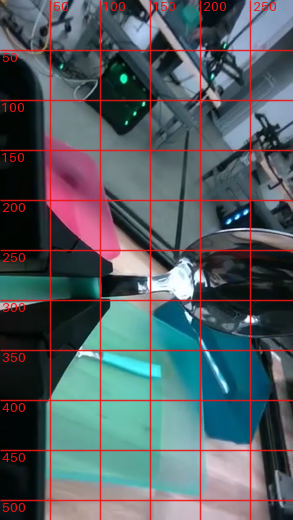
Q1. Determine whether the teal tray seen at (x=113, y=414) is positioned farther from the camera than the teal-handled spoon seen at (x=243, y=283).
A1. yes

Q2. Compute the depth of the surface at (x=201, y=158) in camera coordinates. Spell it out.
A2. one hundred sixty-five inches

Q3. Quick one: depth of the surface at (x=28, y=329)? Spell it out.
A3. three inches

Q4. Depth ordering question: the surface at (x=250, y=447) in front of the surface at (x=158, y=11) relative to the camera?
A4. yes

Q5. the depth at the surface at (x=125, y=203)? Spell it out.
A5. eighty-two inches

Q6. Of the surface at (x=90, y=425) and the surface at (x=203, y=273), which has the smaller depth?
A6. the surface at (x=203, y=273)

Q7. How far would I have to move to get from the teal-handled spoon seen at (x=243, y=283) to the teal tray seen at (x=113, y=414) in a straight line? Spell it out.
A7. twelve inches

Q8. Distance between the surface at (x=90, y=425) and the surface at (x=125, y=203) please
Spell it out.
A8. seventy-five inches

